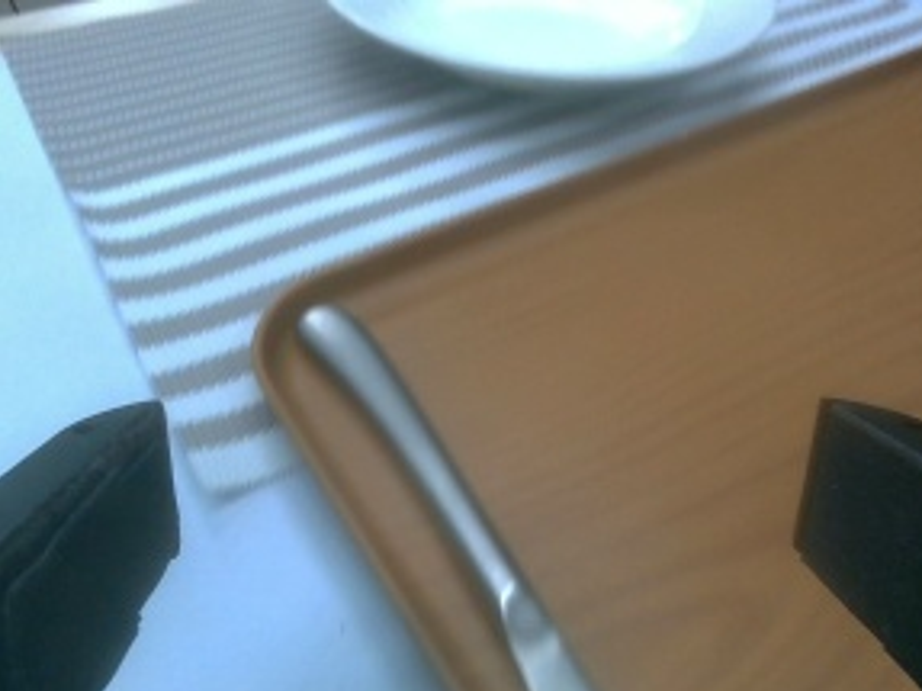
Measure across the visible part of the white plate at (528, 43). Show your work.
Actual size ≈ 14.7 cm
Edge pixels: (387, 43), (750, 43)
Size in the image = 750 − 387 = 363 px
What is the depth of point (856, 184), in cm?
27.3
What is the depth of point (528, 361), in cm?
20.9
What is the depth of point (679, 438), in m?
0.193
